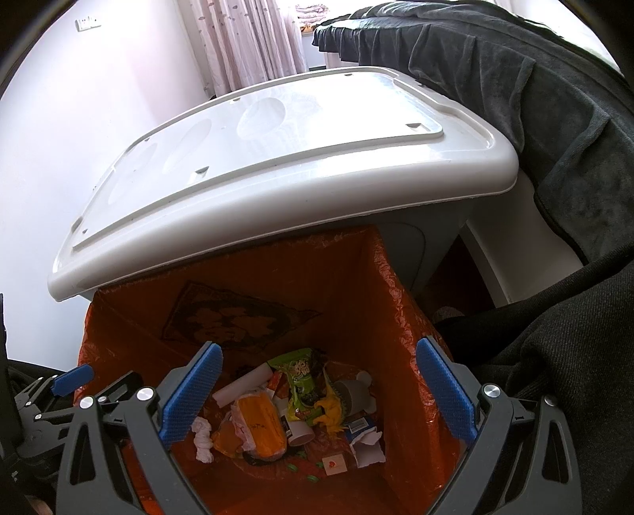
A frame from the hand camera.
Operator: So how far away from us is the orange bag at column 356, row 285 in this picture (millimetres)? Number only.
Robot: 239
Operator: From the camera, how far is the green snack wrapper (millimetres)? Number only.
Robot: 373
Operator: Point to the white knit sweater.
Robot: not in the image
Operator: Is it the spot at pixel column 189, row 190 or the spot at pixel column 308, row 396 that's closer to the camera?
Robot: spot at pixel column 189, row 190
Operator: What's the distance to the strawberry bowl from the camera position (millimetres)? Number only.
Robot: not found
